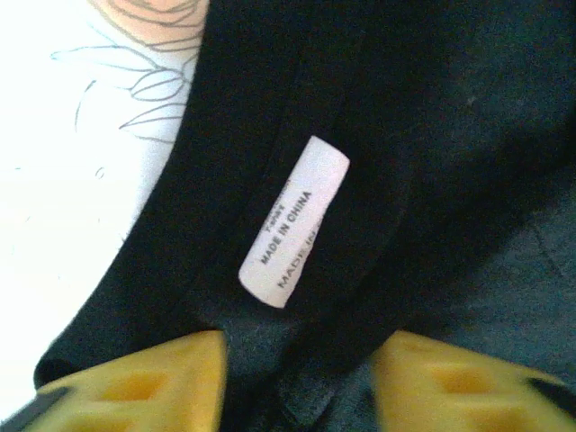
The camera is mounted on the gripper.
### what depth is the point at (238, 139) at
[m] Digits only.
0.073

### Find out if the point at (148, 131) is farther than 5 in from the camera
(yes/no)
No.

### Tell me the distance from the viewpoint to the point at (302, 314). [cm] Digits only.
8.3

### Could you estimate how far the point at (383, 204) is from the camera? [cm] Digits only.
7.7

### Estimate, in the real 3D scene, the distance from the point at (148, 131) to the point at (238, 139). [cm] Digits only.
2.0

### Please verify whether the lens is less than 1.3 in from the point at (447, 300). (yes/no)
No.

